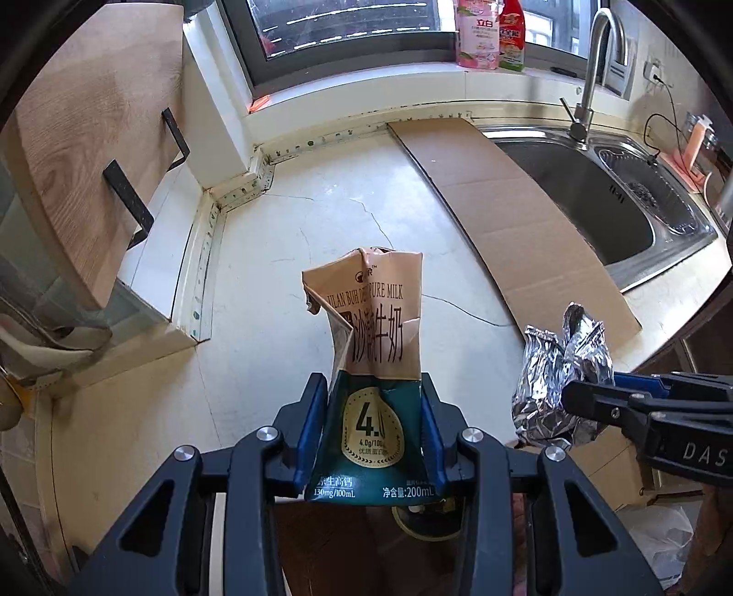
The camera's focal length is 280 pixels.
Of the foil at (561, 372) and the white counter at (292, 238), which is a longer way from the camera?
Of the pair the foil at (561, 372) and the white counter at (292, 238), the one farther out is the white counter.
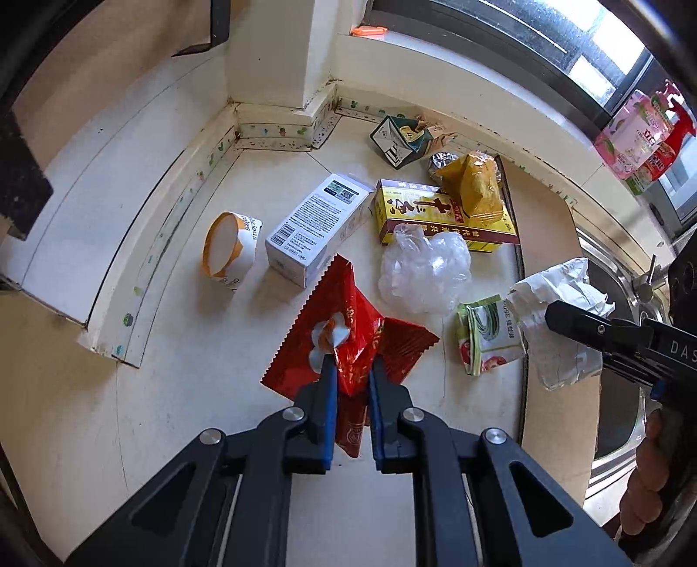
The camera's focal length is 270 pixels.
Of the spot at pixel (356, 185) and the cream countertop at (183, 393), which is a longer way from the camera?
Of the pair the spot at pixel (356, 185) and the cream countertop at (183, 393), the one farther out is the spot at pixel (356, 185).
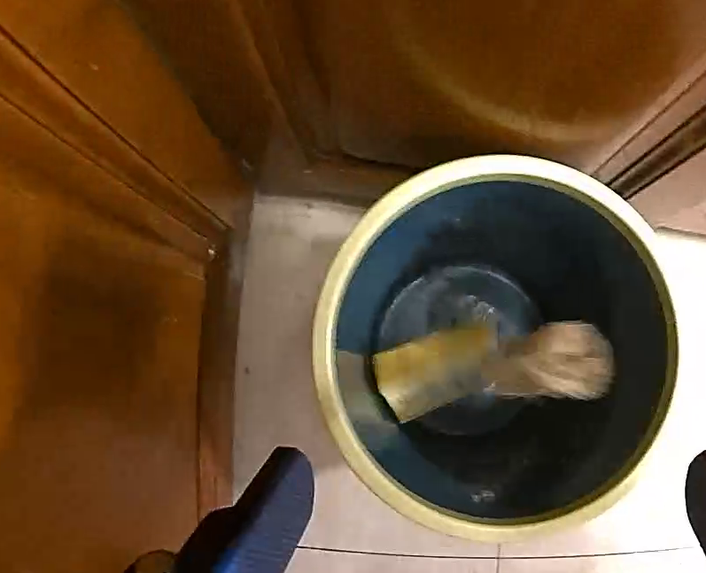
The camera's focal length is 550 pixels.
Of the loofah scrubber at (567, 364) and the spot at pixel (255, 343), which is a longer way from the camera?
Of the pair the loofah scrubber at (567, 364) and the spot at pixel (255, 343), the one farther out is the spot at pixel (255, 343).
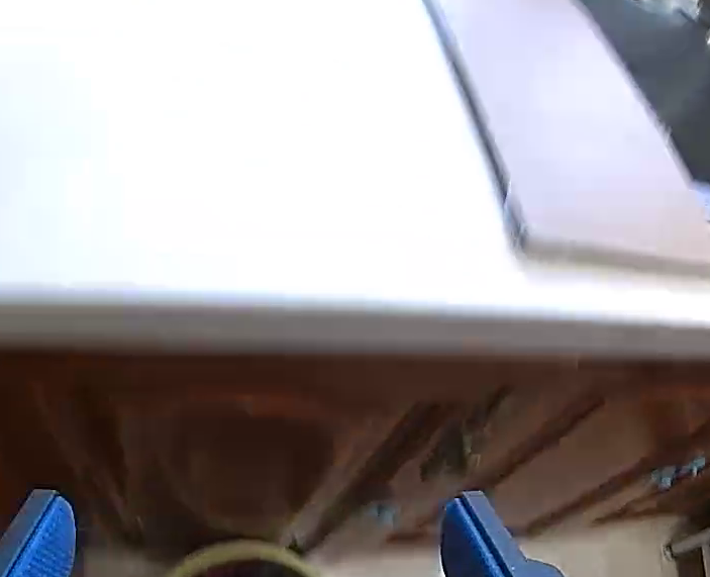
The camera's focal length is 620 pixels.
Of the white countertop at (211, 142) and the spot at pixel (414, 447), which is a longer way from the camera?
Of the pair the white countertop at (211, 142) and the spot at pixel (414, 447), the one farther out is the spot at pixel (414, 447).
